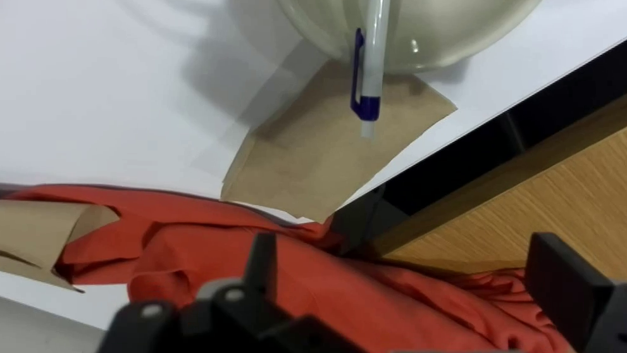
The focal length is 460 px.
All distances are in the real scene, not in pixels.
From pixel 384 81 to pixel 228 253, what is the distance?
20.4cm

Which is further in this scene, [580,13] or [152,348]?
[580,13]

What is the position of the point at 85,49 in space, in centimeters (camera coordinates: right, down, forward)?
(-14.6, -8.2, 30.2)

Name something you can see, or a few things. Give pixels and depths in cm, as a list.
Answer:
- pen (377, 50): 22.8 cm

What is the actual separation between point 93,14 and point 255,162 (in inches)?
5.99

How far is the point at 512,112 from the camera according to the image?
15.04 inches

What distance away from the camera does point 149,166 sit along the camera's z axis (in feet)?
1.25

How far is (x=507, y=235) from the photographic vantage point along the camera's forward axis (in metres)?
0.46

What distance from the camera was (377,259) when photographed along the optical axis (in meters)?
0.52

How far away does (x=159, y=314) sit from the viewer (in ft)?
0.34

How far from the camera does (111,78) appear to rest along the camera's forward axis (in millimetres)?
318

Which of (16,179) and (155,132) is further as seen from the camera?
(16,179)

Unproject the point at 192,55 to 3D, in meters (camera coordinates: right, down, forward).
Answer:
(-0.079, -0.078, 0.305)

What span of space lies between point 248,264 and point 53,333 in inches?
23.42

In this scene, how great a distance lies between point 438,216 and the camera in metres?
0.47

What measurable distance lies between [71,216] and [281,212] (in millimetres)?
180

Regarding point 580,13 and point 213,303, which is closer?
point 213,303

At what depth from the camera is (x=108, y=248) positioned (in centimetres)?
42.7
